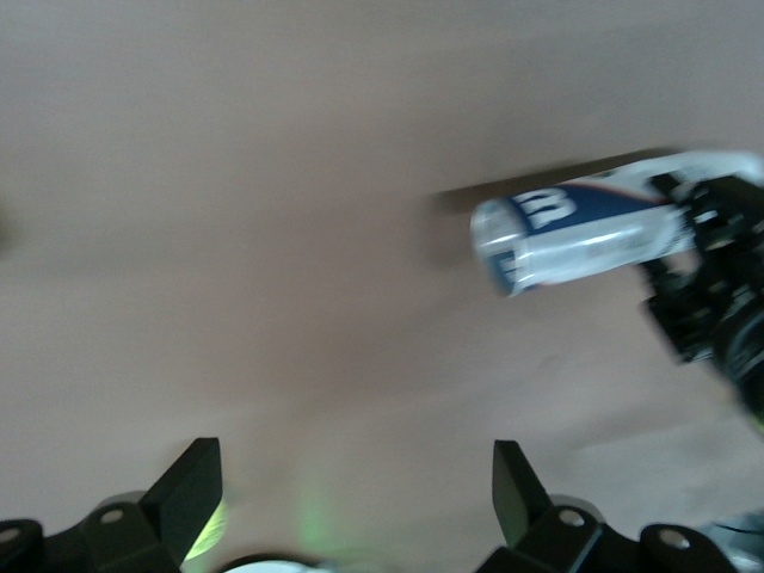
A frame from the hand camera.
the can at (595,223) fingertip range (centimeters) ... 25.4
